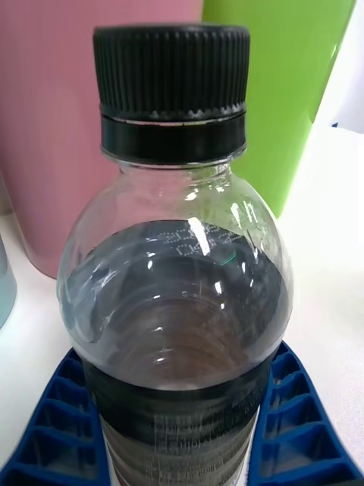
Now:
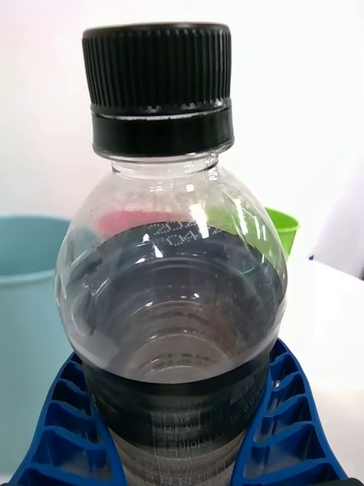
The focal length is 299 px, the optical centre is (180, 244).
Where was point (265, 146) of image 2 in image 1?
out of view
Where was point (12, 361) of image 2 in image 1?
out of view
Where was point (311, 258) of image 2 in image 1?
[334, 125]
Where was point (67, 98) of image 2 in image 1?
out of view
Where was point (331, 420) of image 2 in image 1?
out of view
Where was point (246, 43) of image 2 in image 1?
out of view
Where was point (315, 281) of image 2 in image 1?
[344, 147]
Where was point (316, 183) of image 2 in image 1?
out of view
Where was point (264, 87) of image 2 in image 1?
out of view
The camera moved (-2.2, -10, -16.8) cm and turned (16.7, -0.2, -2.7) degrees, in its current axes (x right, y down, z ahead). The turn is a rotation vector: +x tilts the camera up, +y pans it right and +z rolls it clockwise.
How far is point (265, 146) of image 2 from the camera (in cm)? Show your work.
Same point in image 1: out of view, so can't triangulate
Depth by eye ≈ 61.3 cm
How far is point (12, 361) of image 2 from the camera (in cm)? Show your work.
Same point in image 1: out of view, so can't triangulate
Depth by eye ≈ 24.6 cm
